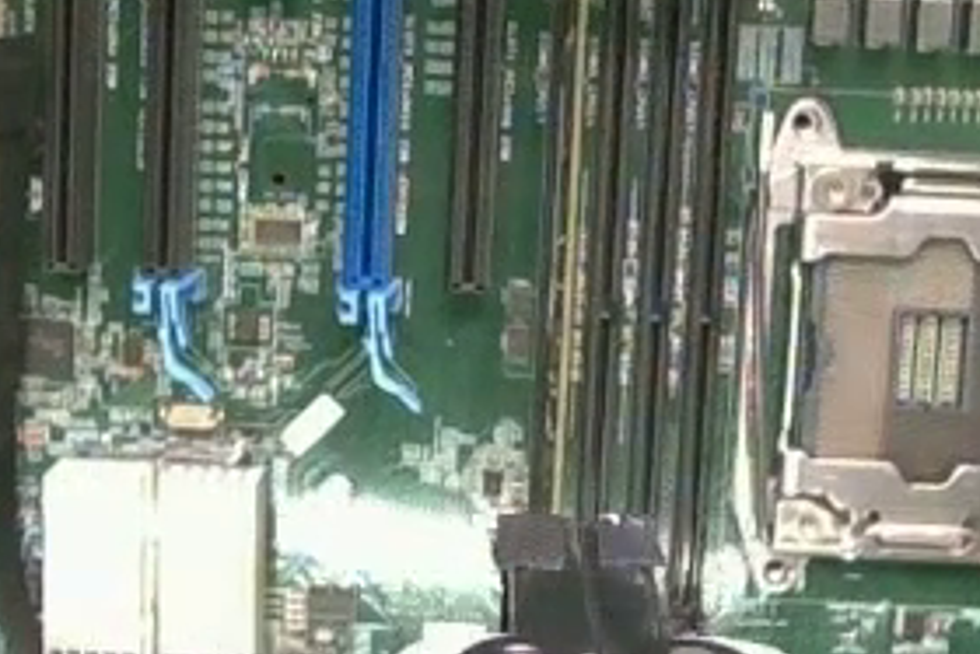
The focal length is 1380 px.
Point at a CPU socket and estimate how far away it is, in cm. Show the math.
Location: (932, 306)
Edge pixels: (916, 560), (941, 159)
Span in pixels = sqrt((941 - 916)**2 + (560 - 159)**2) = 402 px
Real span ~ 8.3 cm
Depth = focal length * real span / span in pixels = 1380 * 8.3 / 402 = 28.5 cm
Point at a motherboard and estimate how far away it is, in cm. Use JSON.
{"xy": [628, 71], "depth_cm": 27.9}
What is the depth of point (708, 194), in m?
0.282
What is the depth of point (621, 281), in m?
0.283
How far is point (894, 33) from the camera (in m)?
0.273
